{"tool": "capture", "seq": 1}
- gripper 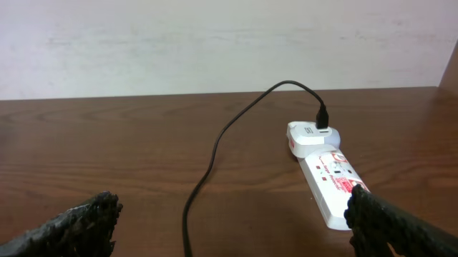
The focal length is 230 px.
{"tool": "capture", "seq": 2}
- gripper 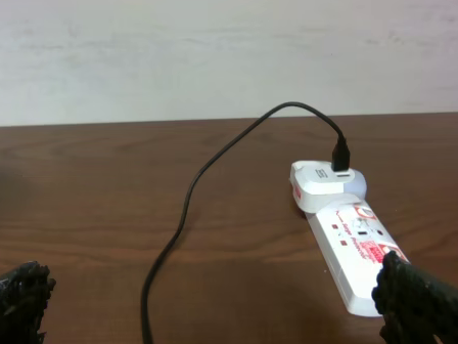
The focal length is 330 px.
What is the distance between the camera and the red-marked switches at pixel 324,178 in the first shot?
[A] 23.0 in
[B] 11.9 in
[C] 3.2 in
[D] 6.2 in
B
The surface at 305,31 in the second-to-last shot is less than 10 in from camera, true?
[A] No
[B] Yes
A
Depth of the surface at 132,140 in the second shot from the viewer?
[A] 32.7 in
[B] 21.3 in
B
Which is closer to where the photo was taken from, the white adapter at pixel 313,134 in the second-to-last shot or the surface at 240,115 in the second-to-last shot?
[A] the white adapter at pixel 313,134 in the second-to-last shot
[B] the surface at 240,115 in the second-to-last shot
A
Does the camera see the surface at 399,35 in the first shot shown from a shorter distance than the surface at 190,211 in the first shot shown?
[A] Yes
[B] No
B
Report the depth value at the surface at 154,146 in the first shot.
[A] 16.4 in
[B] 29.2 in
A
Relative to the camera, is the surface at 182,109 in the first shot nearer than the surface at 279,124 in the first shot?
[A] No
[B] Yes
A
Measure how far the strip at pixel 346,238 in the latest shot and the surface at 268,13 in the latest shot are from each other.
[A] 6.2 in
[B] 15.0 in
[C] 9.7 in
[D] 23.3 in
B
